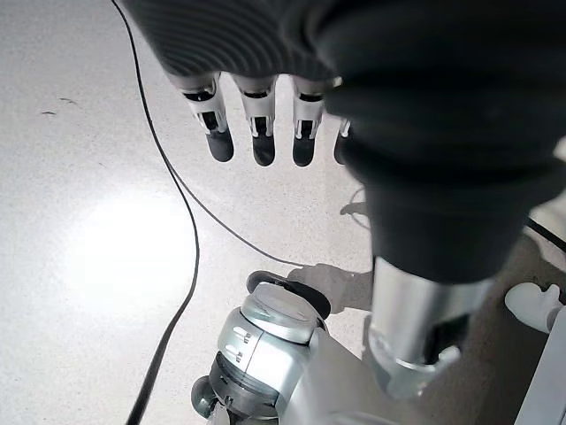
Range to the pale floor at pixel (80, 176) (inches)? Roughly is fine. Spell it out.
twenty-four inches

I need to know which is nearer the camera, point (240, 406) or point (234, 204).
point (240, 406)

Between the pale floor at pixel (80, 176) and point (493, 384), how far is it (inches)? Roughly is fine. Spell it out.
forty-one inches

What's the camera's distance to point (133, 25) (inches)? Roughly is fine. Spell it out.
twenty-five inches

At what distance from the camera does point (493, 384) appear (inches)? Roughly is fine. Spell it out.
twenty-five inches

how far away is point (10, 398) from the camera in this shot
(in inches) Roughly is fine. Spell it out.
twenty-two inches

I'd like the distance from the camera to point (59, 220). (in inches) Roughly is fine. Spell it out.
twenty-three inches

